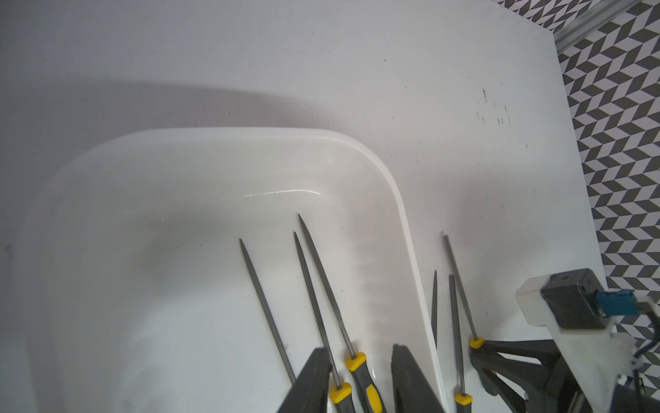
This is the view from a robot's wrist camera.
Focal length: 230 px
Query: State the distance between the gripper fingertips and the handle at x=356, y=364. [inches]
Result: Roughly 5 inches.
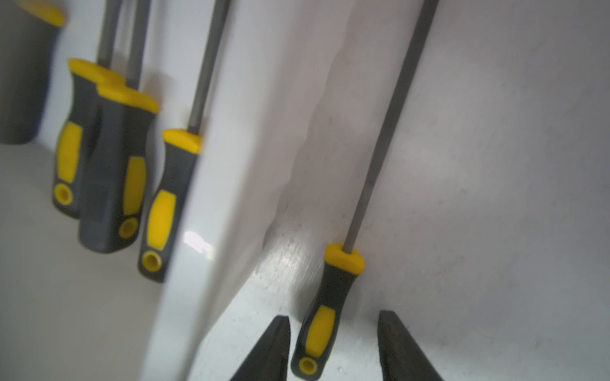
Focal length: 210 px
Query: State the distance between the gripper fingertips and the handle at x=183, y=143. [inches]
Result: Roughly 3 inches.
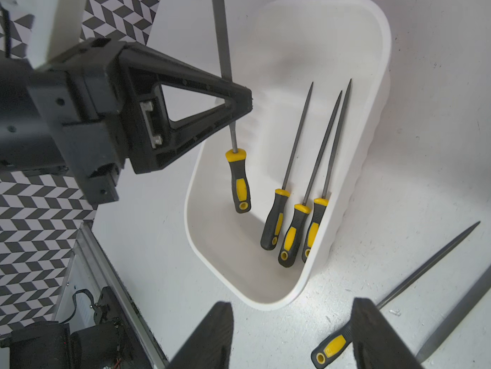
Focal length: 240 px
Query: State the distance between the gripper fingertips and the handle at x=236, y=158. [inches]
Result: Roughly 5 inches.
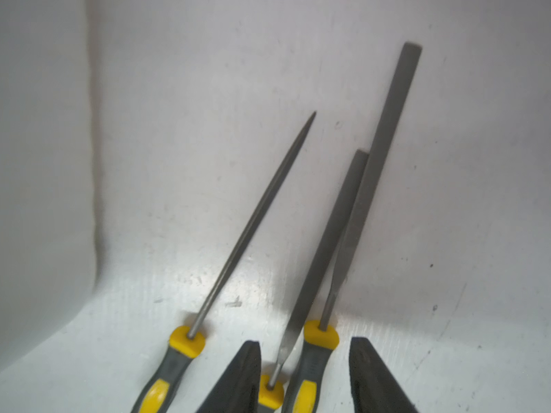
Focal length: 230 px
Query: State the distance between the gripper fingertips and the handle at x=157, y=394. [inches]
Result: Roughly 3 inches.
